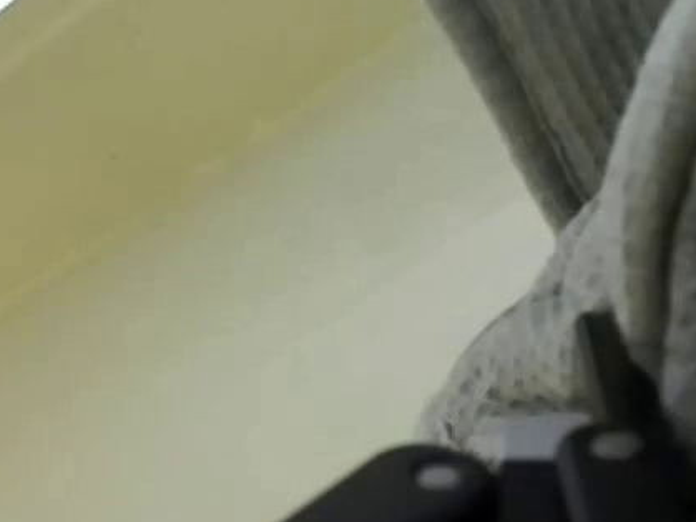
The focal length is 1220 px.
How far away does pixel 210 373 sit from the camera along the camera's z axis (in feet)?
1.272

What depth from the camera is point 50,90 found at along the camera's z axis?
424mm

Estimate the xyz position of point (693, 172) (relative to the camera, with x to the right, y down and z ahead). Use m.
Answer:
(0.040, -0.010, 0.137)

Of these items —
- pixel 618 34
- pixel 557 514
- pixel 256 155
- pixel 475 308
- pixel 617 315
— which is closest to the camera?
pixel 557 514

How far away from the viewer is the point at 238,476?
354 mm

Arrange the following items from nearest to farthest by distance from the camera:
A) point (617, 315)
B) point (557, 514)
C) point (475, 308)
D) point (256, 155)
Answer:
point (557, 514), point (617, 315), point (475, 308), point (256, 155)

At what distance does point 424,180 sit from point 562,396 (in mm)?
220

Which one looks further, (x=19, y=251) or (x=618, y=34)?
(x=19, y=251)

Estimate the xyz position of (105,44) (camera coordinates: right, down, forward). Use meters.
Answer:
(-0.080, -0.072, 0.415)

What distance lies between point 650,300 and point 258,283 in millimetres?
264

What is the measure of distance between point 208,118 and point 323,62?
0.046 m

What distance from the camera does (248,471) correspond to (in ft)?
1.159

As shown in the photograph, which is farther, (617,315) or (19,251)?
(19,251)

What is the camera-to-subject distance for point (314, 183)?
0.411 metres

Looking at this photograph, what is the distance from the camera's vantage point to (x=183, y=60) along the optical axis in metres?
0.424

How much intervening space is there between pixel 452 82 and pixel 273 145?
75mm

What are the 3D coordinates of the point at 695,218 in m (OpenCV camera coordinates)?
(0.040, -0.005, 0.137)

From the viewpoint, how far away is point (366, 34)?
1.402 feet

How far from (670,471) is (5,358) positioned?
37.6 centimetres

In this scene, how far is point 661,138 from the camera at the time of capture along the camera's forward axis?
14.0cm

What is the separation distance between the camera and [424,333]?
0.341m

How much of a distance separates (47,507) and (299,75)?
0.550ft
